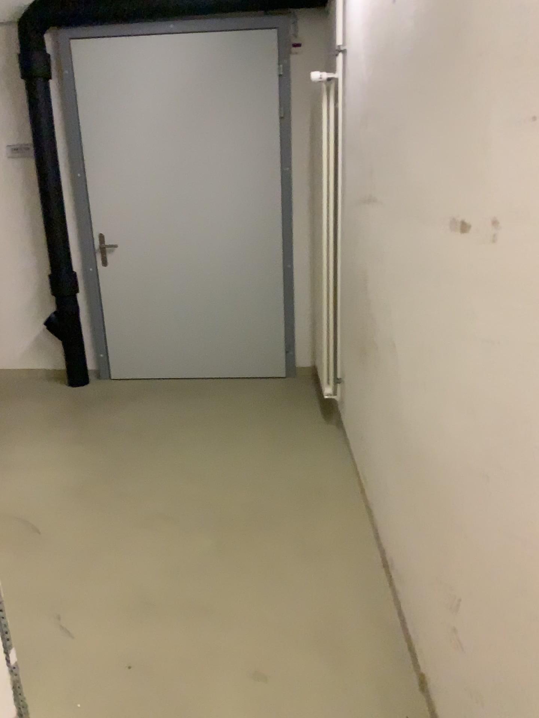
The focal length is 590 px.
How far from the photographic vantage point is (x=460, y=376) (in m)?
1.31

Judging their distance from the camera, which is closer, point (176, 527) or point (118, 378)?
point (176, 527)

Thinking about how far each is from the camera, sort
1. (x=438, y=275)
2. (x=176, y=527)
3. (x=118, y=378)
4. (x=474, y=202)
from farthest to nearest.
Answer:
(x=118, y=378) → (x=176, y=527) → (x=438, y=275) → (x=474, y=202)

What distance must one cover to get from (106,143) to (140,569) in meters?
2.90

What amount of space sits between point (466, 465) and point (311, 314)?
301cm

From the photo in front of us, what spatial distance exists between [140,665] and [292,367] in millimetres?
2776

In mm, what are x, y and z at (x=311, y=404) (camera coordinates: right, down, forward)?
(289, 353, 3932)

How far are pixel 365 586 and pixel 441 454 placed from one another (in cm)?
90

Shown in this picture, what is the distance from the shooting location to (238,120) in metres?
3.90

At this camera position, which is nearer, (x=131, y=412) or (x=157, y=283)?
(x=131, y=412)

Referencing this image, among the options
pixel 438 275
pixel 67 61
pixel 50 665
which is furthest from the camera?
pixel 67 61

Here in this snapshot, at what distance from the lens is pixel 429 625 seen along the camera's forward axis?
166cm

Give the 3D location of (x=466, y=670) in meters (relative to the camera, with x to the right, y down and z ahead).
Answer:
(0.44, 0.72, 1.32)

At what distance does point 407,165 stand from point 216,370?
287 centimetres

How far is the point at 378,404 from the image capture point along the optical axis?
2.34 meters

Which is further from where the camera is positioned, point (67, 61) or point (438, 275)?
point (67, 61)

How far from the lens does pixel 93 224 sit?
4184 millimetres

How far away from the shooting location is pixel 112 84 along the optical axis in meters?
3.88

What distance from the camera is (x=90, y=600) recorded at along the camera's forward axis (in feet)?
6.99

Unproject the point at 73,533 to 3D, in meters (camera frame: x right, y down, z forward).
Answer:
(-0.85, 0.79, 2.56)

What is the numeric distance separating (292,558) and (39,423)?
213 cm

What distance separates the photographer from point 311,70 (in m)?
3.81

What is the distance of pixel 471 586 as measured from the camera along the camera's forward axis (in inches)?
50.0
